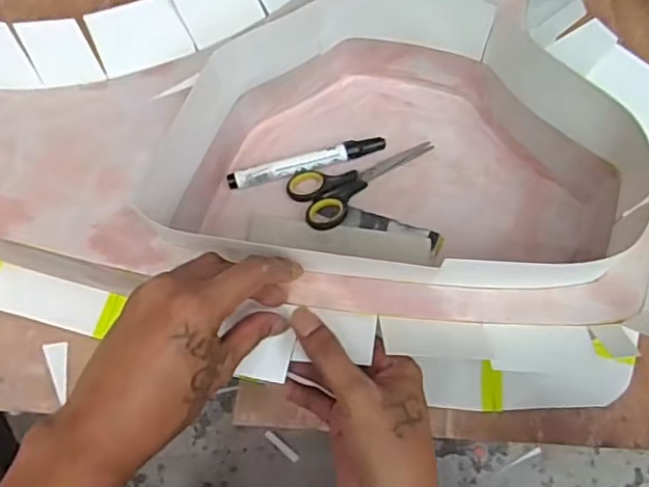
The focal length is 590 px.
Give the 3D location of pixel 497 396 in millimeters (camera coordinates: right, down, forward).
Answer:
(153, 132, 504)

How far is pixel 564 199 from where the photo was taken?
503 millimetres

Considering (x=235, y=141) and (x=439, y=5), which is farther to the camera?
(x=235, y=141)

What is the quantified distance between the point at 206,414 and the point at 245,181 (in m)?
0.362

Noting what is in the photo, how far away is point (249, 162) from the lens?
0.537 m

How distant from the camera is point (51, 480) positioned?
29.6cm

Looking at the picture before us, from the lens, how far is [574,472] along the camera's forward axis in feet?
2.312

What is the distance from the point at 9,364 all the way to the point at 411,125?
42.2cm

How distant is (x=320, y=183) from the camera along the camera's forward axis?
51.9cm

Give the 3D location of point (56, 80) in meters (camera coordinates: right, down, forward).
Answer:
(-0.210, -0.130, 0.478)

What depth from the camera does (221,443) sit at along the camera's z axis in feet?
2.432

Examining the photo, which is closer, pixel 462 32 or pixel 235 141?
pixel 462 32

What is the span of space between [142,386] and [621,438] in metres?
0.403

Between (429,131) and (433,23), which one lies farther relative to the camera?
(429,131)

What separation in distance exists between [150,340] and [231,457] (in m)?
0.476

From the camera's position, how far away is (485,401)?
0.505m

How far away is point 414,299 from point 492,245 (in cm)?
12.6

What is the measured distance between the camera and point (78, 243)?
429 mm

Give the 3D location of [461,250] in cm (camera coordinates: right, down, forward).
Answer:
(12.0, 0.6, 49.9)

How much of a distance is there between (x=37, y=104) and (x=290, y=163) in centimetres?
20.4

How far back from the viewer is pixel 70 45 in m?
0.467
